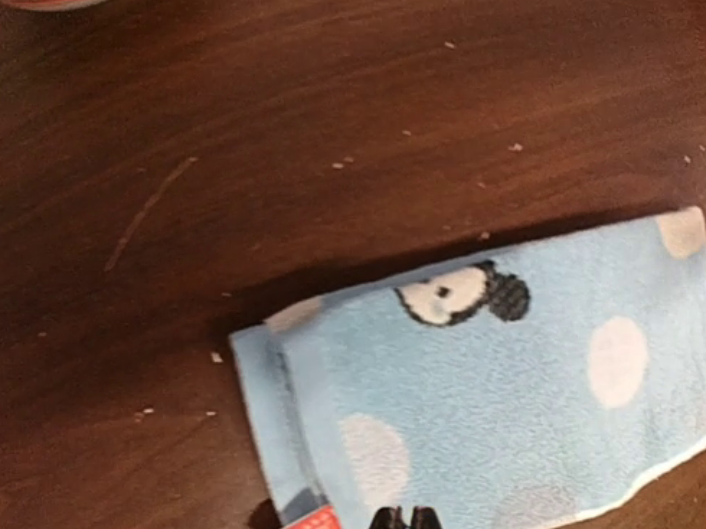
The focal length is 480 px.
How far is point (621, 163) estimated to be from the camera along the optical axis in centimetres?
22.9

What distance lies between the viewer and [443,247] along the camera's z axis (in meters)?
0.20

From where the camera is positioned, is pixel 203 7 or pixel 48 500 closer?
pixel 48 500

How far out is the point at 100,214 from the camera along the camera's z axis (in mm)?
171

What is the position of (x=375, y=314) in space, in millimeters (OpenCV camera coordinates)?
(8, 18, 169)

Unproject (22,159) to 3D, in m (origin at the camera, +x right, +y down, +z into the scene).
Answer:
(-0.135, -0.043, 0.165)

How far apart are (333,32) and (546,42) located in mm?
115

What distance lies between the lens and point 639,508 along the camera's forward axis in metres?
0.21

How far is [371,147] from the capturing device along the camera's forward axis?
0.646ft

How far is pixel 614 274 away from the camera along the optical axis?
21.1 centimetres

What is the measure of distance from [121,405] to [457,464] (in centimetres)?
13.3

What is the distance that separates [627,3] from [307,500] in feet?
1.08

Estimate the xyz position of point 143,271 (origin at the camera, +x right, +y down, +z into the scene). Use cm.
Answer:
(-8.0, 0.2, 17.3)

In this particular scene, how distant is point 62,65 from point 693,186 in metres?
0.34

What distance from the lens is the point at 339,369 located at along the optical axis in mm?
166

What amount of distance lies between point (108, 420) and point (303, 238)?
105mm

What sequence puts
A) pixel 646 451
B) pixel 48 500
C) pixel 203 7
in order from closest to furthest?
1. pixel 48 500
2. pixel 203 7
3. pixel 646 451

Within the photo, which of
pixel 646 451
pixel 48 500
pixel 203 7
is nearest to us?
pixel 48 500

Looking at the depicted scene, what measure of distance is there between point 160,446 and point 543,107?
230mm

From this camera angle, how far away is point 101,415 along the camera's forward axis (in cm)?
16.4

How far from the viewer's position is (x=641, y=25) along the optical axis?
24.6 centimetres

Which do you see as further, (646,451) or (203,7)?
(646,451)

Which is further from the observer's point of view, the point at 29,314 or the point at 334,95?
the point at 334,95
